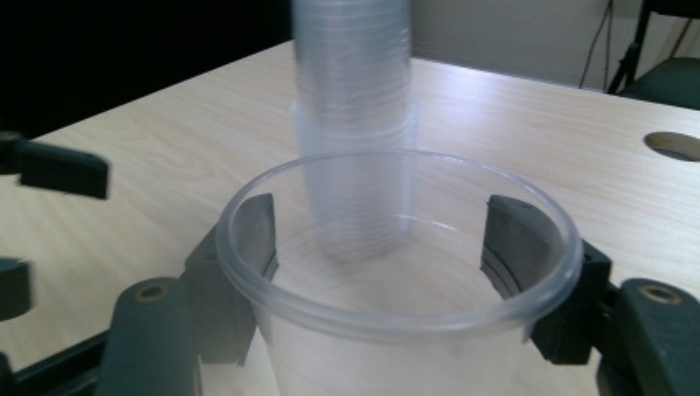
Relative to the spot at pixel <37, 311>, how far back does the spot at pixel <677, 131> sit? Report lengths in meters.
0.111
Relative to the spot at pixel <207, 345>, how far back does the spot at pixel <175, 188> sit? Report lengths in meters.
0.229
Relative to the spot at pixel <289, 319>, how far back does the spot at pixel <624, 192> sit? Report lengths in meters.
0.205
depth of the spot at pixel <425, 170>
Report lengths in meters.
0.133
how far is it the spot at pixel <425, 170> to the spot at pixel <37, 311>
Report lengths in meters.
0.248
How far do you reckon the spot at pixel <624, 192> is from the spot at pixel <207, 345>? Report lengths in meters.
0.307
